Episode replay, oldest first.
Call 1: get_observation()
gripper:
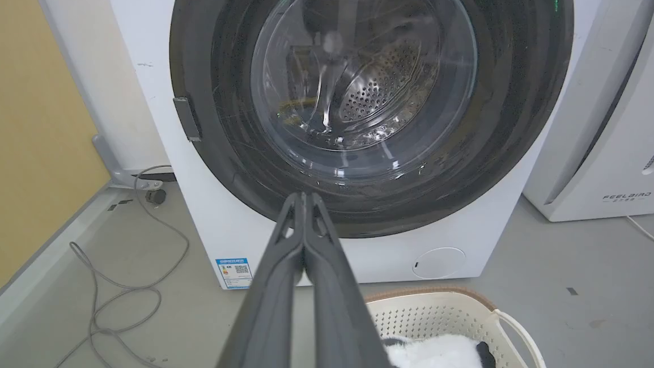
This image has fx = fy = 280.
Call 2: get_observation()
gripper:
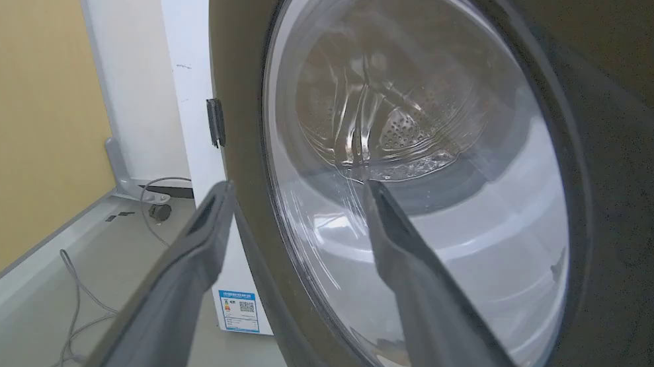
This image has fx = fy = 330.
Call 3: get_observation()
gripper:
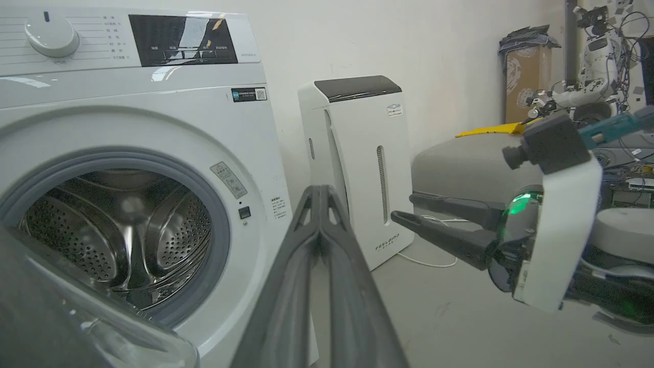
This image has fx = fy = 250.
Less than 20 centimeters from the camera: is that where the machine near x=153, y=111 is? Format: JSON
{"value": false}
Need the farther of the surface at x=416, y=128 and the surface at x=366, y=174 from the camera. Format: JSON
{"value": "surface at x=416, y=128"}
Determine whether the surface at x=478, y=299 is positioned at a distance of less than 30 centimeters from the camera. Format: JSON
{"value": false}
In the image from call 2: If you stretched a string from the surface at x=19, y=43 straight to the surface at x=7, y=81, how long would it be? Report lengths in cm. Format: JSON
{"value_cm": 9.8}
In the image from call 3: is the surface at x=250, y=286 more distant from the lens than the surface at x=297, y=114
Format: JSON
{"value": false}
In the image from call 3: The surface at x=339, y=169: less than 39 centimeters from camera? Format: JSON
{"value": false}
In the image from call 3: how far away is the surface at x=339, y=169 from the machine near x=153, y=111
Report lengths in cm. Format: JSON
{"value_cm": 57.0}
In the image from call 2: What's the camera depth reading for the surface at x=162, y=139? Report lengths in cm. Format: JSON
{"value_cm": 103.5}
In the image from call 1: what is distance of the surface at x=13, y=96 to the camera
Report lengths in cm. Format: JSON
{"value_cm": 62.9}
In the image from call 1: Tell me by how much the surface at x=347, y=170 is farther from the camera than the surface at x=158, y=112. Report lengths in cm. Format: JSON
{"value_cm": 10.8}
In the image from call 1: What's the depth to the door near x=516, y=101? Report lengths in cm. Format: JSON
{"value_cm": 36.3}
